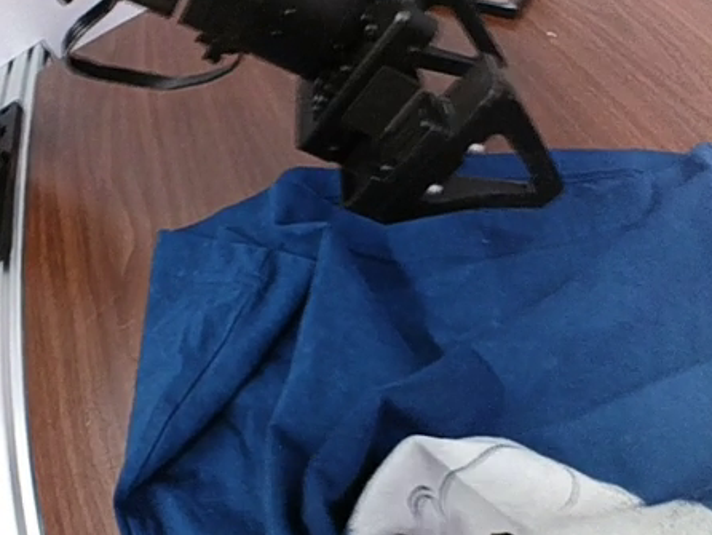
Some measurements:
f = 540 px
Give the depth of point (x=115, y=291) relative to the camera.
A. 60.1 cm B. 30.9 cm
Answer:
B
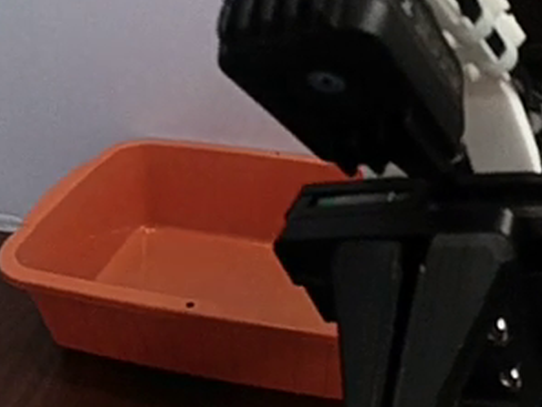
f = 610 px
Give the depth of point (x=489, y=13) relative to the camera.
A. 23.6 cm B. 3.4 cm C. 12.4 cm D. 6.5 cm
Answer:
C
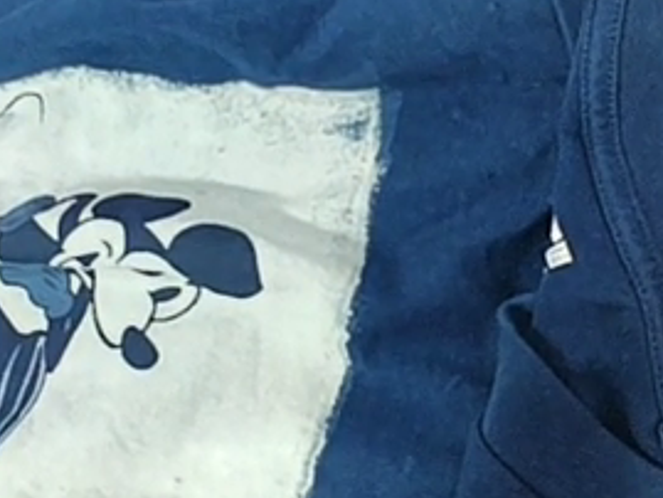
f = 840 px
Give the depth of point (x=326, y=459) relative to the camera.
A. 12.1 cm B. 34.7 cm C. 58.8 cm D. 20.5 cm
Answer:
D
